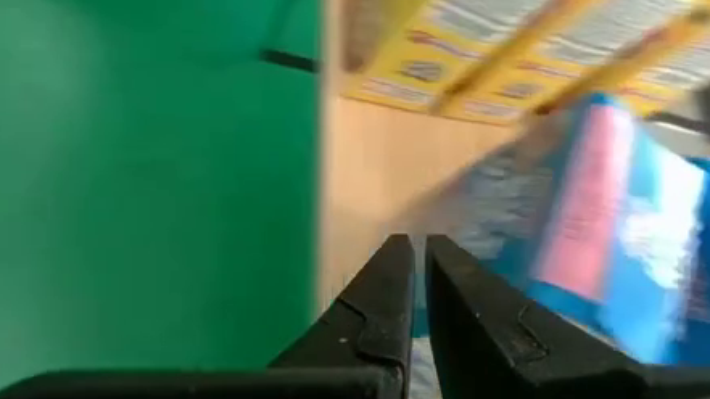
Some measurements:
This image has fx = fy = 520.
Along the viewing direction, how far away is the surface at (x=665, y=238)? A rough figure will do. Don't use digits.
One hundred nineteen millimetres.
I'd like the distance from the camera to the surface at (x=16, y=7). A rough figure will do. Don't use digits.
Three hundred forty-four millimetres.
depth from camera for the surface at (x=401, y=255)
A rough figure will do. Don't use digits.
Ninety-three millimetres.
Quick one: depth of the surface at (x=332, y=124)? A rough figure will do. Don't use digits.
Two hundred thirty-nine millimetres.
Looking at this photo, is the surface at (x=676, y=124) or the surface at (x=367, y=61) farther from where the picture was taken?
The surface at (x=676, y=124).
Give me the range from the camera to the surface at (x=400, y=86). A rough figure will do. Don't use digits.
Two hundred thirty-three millimetres.
